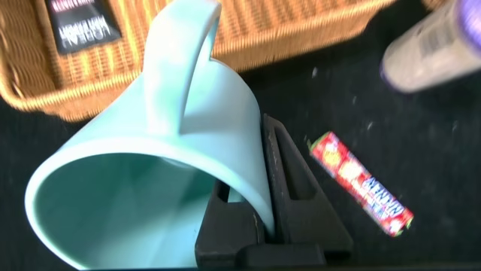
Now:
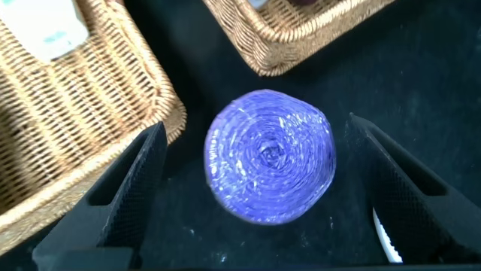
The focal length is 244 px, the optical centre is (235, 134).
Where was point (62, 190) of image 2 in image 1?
[319, 24]
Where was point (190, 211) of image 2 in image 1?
[355, 86]
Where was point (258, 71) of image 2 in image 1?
[430, 4]
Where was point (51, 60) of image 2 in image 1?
out of view
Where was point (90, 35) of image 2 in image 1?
out of view
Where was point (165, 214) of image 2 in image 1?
[337, 83]
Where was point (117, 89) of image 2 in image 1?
out of view
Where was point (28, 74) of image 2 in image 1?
out of view
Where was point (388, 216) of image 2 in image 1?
on the gripper
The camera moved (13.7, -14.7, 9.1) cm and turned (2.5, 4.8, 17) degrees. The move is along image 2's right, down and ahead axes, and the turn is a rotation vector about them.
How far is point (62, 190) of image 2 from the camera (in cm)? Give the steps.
Same point in image 1: (319, 24)
Lens distortion: small
Without the rotation = (319, 24) rotated by (-2.5, -4.8, -17) degrees = (263, 22)
Parallax in x = 263 − 62 = 201 px
Pixels from centre = 263 − 235 = 28 px
Depth = (focal length × move right − pixels from centre × move ahead) ÷ parallax = (244 × 13.7 − 28 × 9.1) ÷ 201 = (3342.8 − 254.8) ÷ 201 = 3088 ÷ 201 = 15.4 cm
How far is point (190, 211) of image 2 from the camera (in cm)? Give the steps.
Same point in image 1: (355, 86)
Lens distortion: small
Without the rotation = (355, 86) rotated by (-2.5, -4.8, -17) degrees = (313, 70)
Parallax in y = 70 − 211 = -141 px
Pixels from centre = 70 − 134 = -64 px
Depth = (focal length × move down − pixels from centre × move ahead) ÷ parallax = (244 × (-14.7) − (-64) × 9.1) ÷ (-141) = (-3586.8 − (-582.4)) ÷ (-141) = -3004.4 ÷ (-141) = 21.3 cm
